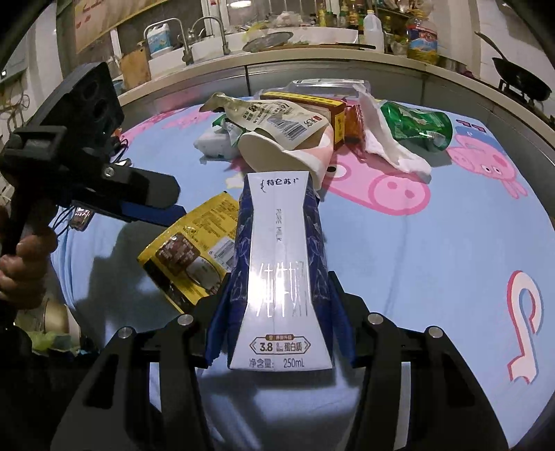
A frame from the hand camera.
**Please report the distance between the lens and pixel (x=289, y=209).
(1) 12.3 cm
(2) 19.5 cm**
1

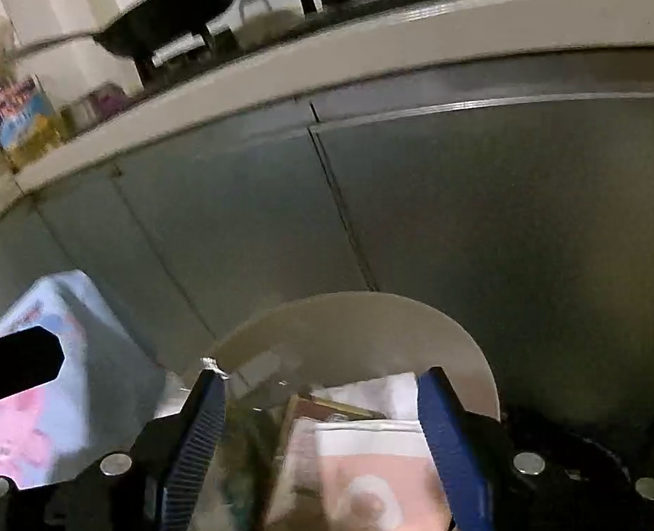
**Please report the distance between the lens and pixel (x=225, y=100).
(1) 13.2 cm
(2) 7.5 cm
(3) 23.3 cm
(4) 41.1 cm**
4

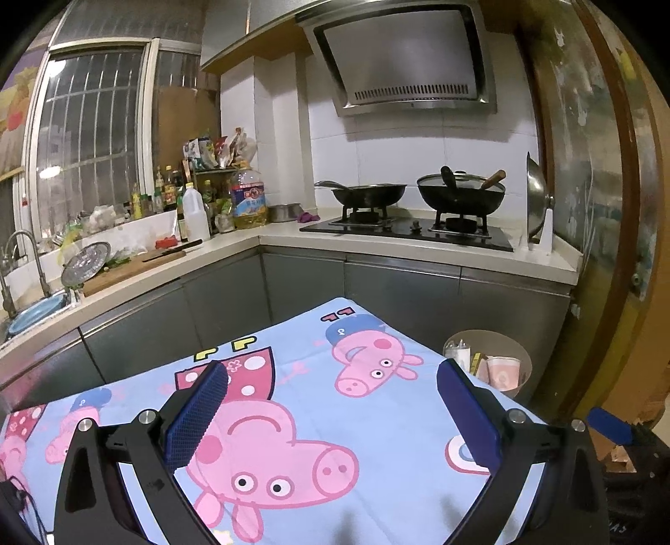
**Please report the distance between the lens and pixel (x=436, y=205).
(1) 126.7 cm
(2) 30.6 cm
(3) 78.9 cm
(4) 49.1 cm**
3

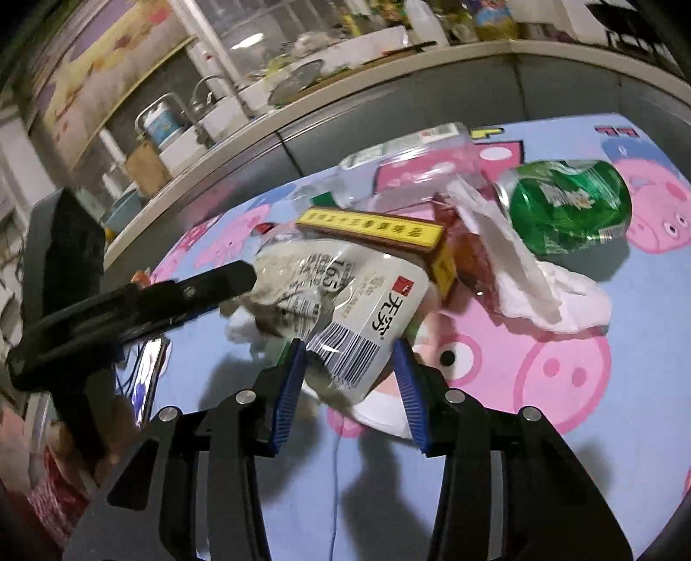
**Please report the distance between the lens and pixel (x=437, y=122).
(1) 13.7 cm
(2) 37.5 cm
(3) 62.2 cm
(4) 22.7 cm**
3

